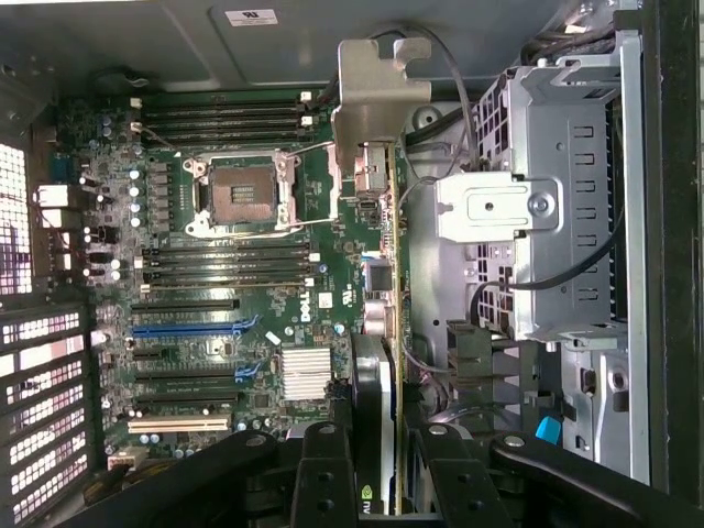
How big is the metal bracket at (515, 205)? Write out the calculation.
Actual span ≈ 8.7 cm
Endpoints: (437, 209), (559, 204)
Span in the image = √((559 − 437)² + (209 − 204)²) = 122 px
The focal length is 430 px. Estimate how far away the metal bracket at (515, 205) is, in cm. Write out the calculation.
Depth = focal length × actual span / span in the image = 430 × 8.7 / 122 = 30.7 cm
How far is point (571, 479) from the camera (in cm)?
8.6
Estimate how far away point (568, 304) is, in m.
0.30
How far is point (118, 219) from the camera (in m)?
0.38
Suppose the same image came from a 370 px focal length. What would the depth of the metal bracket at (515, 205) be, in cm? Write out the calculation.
Depth = focal length × actual span / span in the image = 370 × 8.7 / 122 = 26.4 cm
